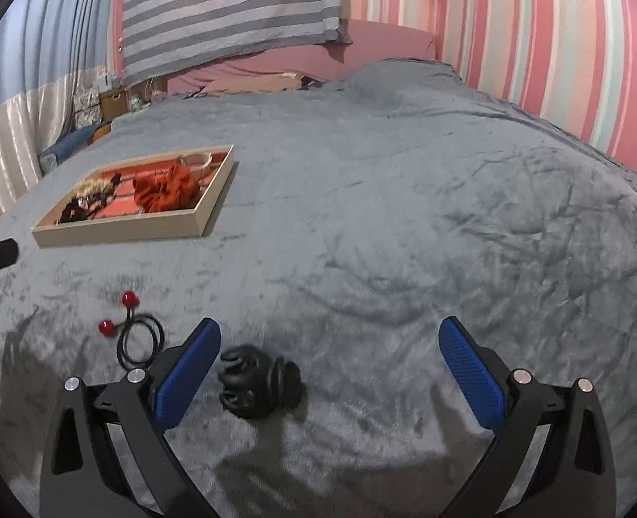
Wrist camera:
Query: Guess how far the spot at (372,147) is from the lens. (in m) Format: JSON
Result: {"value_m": 0.496}
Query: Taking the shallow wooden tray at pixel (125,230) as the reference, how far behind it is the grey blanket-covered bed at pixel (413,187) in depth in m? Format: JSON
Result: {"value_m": 0.081}
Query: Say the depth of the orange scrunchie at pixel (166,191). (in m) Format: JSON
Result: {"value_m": 0.297}
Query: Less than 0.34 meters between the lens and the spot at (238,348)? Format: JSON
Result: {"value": true}
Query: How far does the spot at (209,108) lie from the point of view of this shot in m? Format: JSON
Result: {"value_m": 0.963}
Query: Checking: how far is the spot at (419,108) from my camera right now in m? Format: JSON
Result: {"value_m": 0.590}
